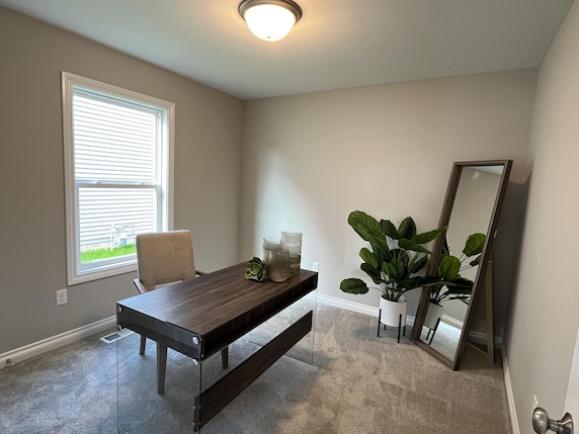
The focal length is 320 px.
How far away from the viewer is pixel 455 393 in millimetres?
2225

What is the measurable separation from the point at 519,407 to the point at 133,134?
3561 millimetres

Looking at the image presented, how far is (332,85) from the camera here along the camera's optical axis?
3.36 m

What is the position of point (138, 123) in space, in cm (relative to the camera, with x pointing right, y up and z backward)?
(-146, 90, -300)

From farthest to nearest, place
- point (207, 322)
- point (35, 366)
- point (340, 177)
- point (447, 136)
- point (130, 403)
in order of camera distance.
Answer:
1. point (340, 177)
2. point (447, 136)
3. point (35, 366)
4. point (130, 403)
5. point (207, 322)

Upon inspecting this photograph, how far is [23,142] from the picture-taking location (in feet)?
7.13

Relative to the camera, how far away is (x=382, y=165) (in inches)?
132

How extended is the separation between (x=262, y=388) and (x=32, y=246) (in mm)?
1968

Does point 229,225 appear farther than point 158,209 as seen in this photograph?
Yes

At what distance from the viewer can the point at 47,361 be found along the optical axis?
2.28 meters

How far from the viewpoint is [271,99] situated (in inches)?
155

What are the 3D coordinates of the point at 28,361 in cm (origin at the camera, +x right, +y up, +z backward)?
(-192, -106, -227)

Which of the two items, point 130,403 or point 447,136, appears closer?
point 130,403

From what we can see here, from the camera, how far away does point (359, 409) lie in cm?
201

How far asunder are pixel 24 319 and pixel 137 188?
138cm

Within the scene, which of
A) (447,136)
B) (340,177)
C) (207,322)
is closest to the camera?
(207,322)

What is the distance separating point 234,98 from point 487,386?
152 inches

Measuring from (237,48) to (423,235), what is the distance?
2178 millimetres

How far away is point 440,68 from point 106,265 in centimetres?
345

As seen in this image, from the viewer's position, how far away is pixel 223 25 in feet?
6.99

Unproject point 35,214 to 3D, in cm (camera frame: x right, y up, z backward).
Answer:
(-188, 2, -228)

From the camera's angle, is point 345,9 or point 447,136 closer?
point 345,9

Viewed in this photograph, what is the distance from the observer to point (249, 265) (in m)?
2.19
